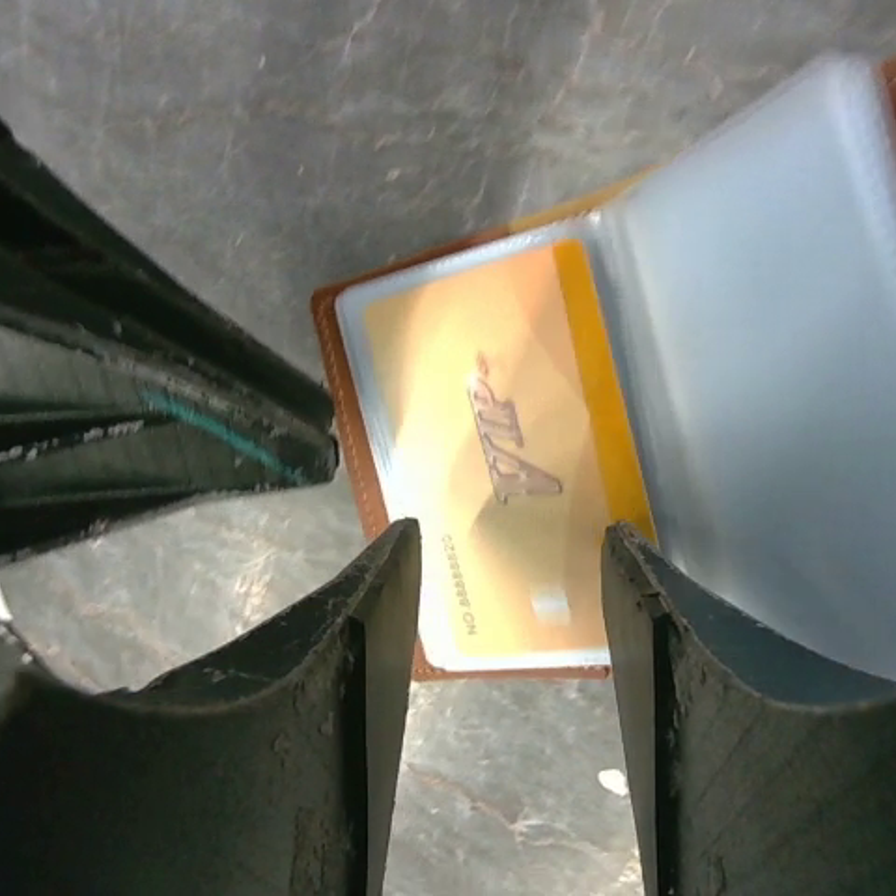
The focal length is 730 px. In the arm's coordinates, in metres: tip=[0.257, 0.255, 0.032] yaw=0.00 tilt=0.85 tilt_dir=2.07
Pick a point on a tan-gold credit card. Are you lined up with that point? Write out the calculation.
Tan-gold credit card: at (478, 353)
Going straight down, the gripper lands at: (530, 525)
Gap right in the image ≈ -0.012 m
Gap up in the image ≈ 0.037 m
Image right, in the arm's axes = (cos(yaw), sin(yaw)) = (cos(0.00), sin(0.00)) = (1.000, 0.000)
Image up, in the arm's axes = (-sin(yaw), cos(yaw)) = (0.000, 1.000)
Move = gap right × image right + gap up × image up = -0.012 × (1.000, 0.000) + 0.037 × (0.000, 1.000) = (-0.012, 0.037) m
Target = tip + move = (0.257, 0.255) + (-0.012, 0.037) = (0.245, 0.292) m
Length of the move = √((-0.012)² + 0.037²) = 0.039 m
Lined up (within 0.02 m)? 0.039 ≥ 0.02, so no
